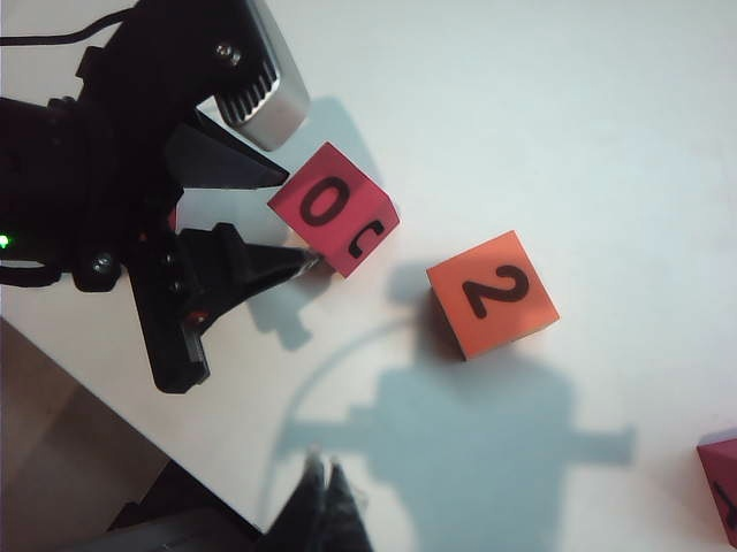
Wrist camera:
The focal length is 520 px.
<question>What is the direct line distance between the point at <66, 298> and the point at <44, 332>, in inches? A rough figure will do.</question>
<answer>~1 inch.</answer>
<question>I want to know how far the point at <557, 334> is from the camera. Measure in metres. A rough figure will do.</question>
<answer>~0.31 metres.</answer>
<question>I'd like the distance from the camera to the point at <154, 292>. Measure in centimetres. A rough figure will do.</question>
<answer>~20 centimetres.</answer>
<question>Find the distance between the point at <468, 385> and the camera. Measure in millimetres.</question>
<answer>~309 millimetres.</answer>
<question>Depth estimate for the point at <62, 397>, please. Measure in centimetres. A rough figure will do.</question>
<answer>~117 centimetres.</answer>
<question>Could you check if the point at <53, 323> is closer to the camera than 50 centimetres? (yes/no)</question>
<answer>Yes.</answer>
